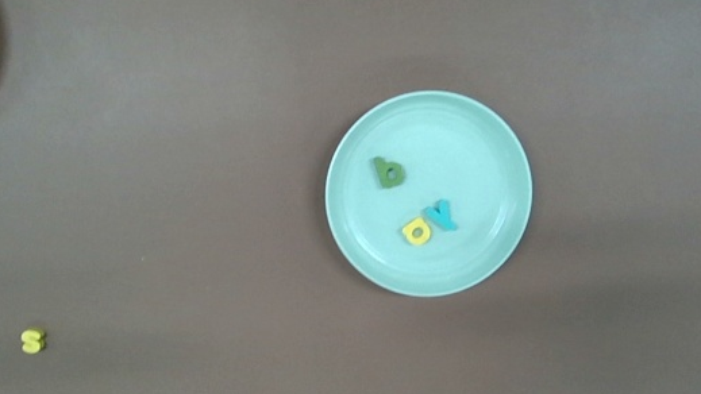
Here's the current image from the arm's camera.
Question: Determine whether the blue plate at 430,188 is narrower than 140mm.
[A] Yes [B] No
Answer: B

